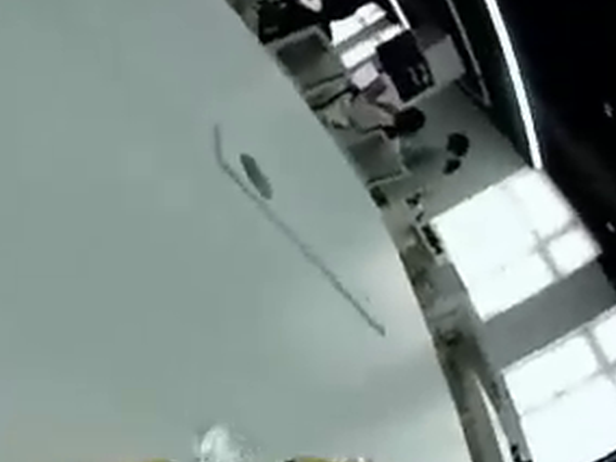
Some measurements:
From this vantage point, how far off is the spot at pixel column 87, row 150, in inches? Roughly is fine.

That's 7 inches.

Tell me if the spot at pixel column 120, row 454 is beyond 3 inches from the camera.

Yes

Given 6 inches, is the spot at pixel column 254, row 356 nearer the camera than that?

No

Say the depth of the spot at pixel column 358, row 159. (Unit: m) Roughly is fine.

Maybe 3.20 meters.

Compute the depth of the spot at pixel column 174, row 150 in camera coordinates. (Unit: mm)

255 millimeters, roughly.

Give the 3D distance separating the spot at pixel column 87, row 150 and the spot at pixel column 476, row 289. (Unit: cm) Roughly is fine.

About 543 centimeters apart.

